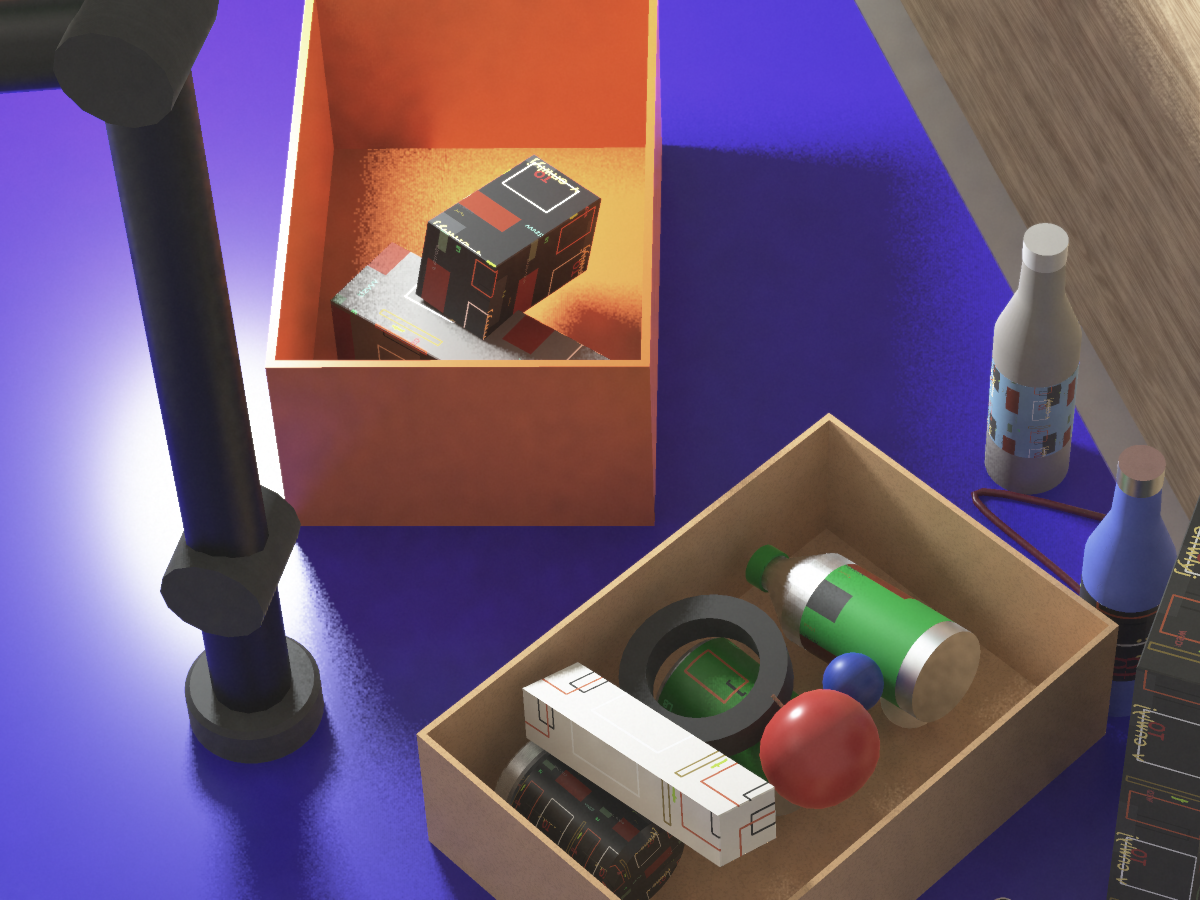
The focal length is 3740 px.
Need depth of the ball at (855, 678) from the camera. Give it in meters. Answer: 2.42
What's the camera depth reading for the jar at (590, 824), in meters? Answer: 2.39
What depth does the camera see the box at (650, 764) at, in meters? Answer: 2.33
